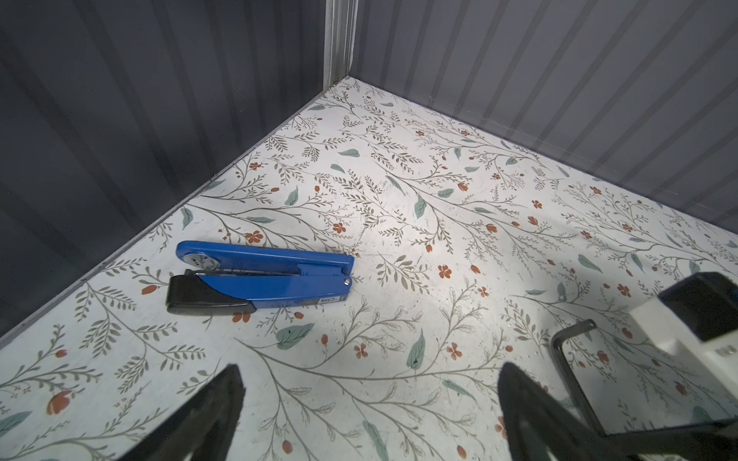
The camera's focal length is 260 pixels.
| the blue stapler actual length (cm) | 14.2 |
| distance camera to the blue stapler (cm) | 21.7 |
